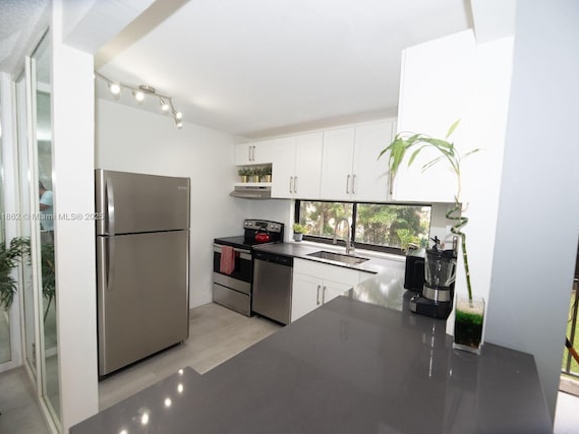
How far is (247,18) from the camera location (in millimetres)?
1314

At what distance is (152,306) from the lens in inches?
91.7

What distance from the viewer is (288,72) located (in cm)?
184

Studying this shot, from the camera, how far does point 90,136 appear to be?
1.39 m

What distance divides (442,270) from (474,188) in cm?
47

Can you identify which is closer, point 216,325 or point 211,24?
point 211,24

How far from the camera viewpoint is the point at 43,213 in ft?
5.15

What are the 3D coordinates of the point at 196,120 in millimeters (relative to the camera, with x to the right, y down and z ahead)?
(-1097, -1156, 3155)

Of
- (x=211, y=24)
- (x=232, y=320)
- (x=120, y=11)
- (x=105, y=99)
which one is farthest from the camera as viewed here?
(x=232, y=320)

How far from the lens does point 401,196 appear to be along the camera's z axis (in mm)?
1177

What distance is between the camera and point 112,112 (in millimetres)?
2681

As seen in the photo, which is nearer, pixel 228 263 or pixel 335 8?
pixel 335 8

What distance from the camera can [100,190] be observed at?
199 centimetres

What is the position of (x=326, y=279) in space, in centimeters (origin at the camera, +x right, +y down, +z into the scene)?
(38, 63, 261)

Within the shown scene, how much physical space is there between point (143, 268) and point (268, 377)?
1.87 m

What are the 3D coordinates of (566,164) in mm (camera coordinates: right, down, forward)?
(943, -180, 846)

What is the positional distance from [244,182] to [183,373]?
10.3ft

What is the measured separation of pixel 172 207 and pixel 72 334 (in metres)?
1.22

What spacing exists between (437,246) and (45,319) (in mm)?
2338

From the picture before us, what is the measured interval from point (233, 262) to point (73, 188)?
7.05ft

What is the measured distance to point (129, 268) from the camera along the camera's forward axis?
216 cm

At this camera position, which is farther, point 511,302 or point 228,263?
point 228,263

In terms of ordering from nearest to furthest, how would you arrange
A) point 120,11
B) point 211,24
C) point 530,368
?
point 530,368
point 120,11
point 211,24
